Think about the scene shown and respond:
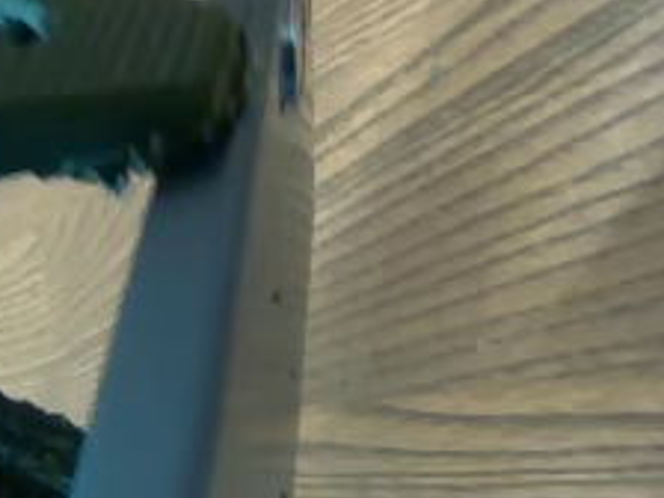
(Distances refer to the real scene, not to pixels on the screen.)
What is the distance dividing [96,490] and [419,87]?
0.887 ft

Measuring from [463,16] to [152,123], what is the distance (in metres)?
0.24

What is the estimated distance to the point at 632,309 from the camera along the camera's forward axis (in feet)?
0.82

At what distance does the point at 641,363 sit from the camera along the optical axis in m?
0.24

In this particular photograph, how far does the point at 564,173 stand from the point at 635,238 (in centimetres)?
2.9

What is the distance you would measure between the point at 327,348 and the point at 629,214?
12.5cm

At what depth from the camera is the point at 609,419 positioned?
0.821 feet

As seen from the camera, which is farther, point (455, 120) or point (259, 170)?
point (455, 120)

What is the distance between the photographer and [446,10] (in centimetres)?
31.0

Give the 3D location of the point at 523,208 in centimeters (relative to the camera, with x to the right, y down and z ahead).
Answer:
(5.4, -1.1, 27.9)

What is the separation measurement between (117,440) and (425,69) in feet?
0.88

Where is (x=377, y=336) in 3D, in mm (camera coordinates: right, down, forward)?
(15, 29, 320)

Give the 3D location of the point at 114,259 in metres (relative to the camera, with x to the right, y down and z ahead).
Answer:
(-0.108, 0.005, 0.472)

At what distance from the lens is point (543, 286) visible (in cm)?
27.1

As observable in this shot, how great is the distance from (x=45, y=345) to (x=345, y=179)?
0.26 metres

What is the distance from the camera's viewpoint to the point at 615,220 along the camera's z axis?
0.26 metres

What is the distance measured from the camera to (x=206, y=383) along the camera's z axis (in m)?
0.06

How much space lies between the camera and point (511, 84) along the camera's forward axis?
286 mm

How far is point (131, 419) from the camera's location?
0.06 metres
